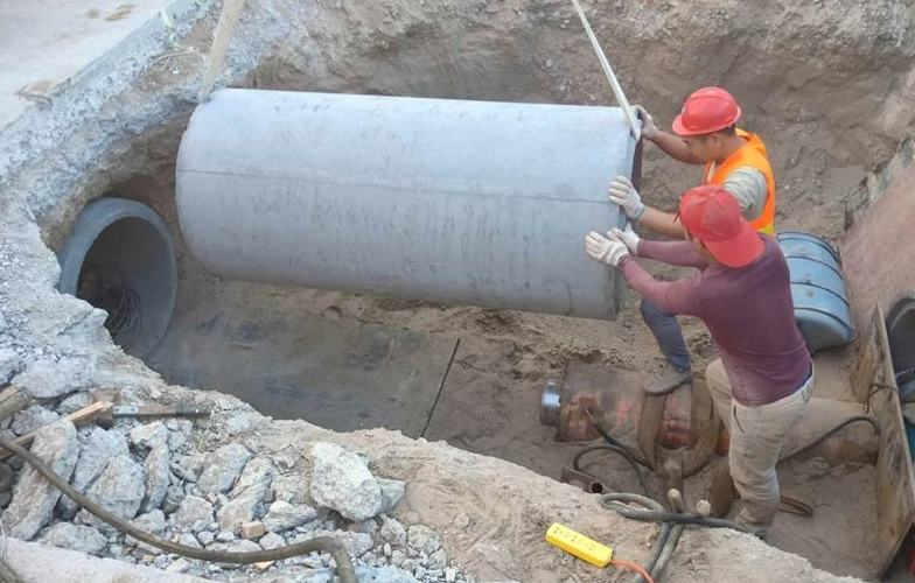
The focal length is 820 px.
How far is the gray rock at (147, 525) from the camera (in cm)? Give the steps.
Opposite edges: (159, 509), (146, 553)
Physical span ≈ 17.5 cm
Span in pixels = √((159 − 146)² + (553 − 509)²) = 46 px
Depth = focal length × physical span ÷ span in pixels = 820 × 17.5 ÷ 46 = 312.0 cm
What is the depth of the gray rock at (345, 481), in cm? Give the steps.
Opposite edges: (344, 448), (344, 518)
Physical span ≈ 27.1 cm
Span in pixels = 518 − 448 = 70 px
Depth = focal length × physical span ÷ span in pixels = 820 × 27.1 ÷ 70 = 317.5 cm
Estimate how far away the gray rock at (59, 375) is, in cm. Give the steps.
Opposite edges: (11, 381), (95, 373)
Physical span ≈ 37.9 cm
Span in pixels = √((95 − 11)² + (381 − 373)²) = 84 px
Depth = focal length × physical span ÷ span in pixels = 820 × 37.9 ÷ 84 = 370.0 cm
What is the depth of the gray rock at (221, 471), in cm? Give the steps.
Opposite edges: (238, 443), (205, 494)
Physical span ≈ 25.1 cm
Span in pixels = √((238 − 205)² + (494 − 443)²) = 61 px
Depth = focal length × physical span ÷ span in pixels = 820 × 25.1 ÷ 61 = 337.4 cm
